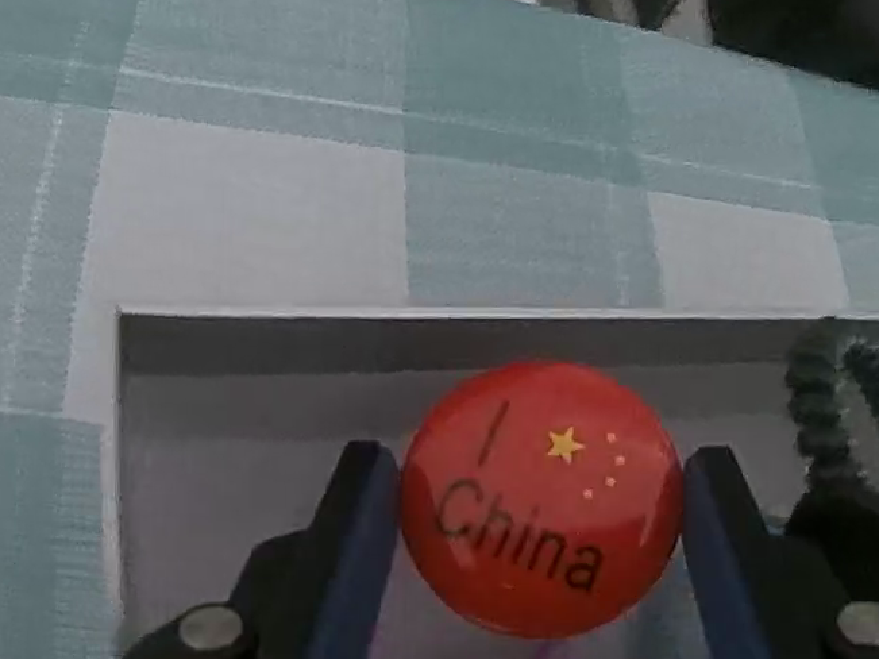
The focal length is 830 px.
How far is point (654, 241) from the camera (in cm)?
22.7
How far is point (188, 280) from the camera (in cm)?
16.7
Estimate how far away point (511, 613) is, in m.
0.109
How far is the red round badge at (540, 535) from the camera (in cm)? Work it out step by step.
Actual size ≈ 4.1 cm
Endpoints: (540, 362), (540, 638)
Apparent size = 638 - 362 = 276 px
Distance from the camera = focal length · actual size / apparent size = 830 · 4.1 / 276 = 12.3 cm
